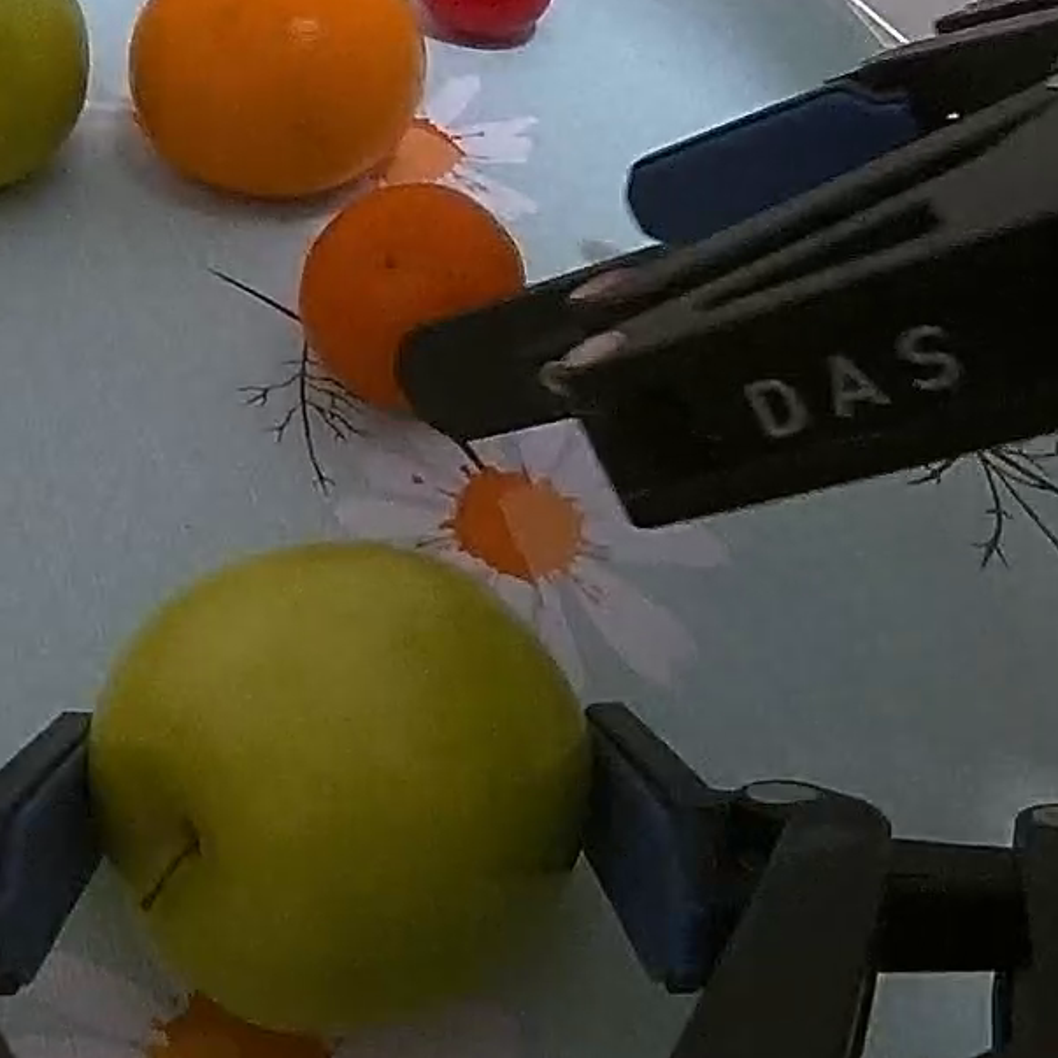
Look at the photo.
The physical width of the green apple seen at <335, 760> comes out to 4.8 cm.
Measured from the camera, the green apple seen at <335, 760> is 11.8 cm away.
